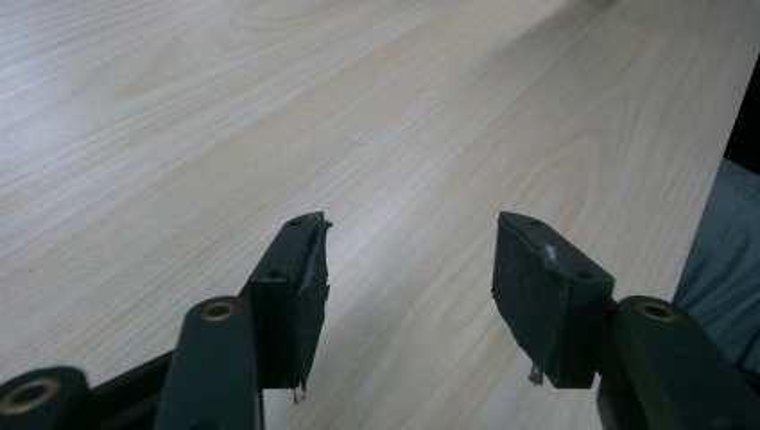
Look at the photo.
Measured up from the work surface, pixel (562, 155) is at 0 millimetres.
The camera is 138 millimetres above the work surface.
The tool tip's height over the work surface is 42 millimetres.
